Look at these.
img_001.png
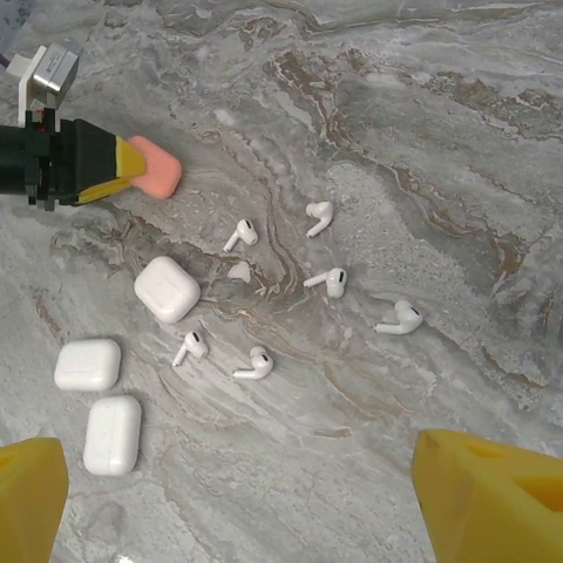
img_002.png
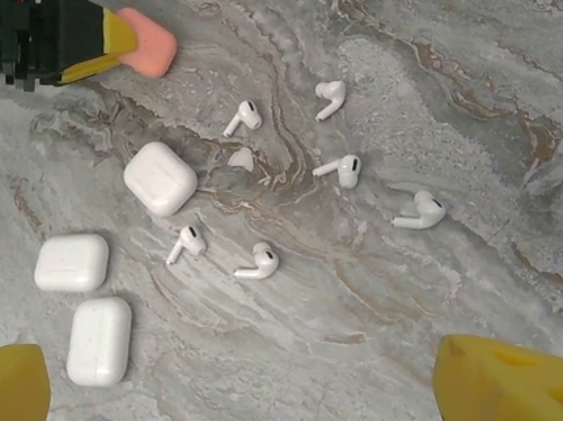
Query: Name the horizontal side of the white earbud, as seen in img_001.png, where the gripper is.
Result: left
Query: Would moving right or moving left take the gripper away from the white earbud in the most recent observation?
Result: left
